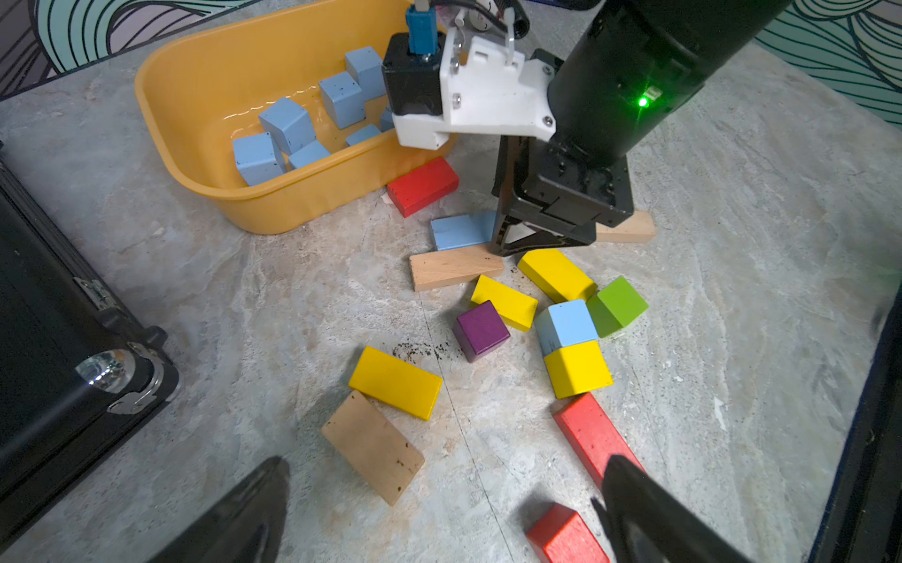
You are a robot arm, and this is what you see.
Using the usual image convention with the origin at the top-left corner, which has a greater row index: the purple cube at (480, 331) or the blue cube at (343, 95)? Answer in JSON.
Answer:
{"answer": "the purple cube"}
Scanning the photo from top to bottom, do you reach the blue cube at (343, 95) after the purple cube at (480, 331)? Answer in JSON.
Answer:
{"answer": "no"}
If I drag the purple cube at (480, 331) straight toward the blue cube at (343, 95), which way does it move in the image, left or right? Answer in JSON.
Answer:
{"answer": "left"}
If the purple cube at (480, 331) stays put and the green cube at (618, 303) is nudged so they touch, which way is the green cube at (618, 303) nudged, left or right, as the camera sees it? Answer in JSON.
Answer:
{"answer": "left"}
In the camera image, is it false that the blue cube at (343, 95) isn't on the blue brick at (565, 327)'s right? Answer in JSON.
Answer:
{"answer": "no"}
